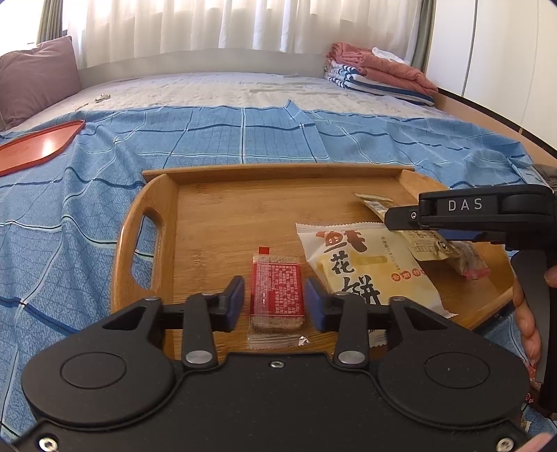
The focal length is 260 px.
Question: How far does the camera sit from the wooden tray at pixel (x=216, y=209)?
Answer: 0.253m

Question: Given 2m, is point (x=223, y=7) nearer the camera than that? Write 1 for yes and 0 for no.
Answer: 1

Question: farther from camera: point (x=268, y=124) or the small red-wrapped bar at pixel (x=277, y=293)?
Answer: point (x=268, y=124)

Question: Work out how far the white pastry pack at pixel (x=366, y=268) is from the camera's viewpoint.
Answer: 0.171m

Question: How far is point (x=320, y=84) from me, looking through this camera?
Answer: 1.175m

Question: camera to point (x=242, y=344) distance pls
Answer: 0.143m

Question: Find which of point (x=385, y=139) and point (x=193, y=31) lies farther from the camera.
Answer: point (x=193, y=31)

